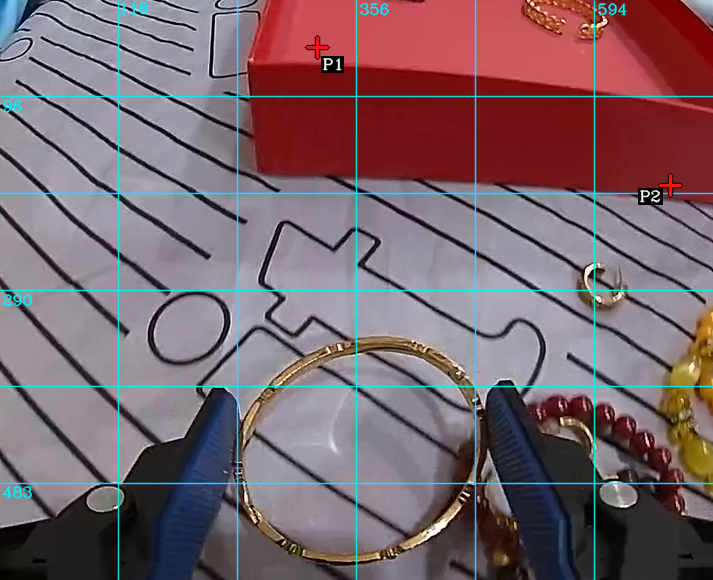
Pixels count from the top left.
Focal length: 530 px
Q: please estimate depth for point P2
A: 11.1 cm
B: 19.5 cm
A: B
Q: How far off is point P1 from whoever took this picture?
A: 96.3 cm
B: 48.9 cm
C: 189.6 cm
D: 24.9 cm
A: D
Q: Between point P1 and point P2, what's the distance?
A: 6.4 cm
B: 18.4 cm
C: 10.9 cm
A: B
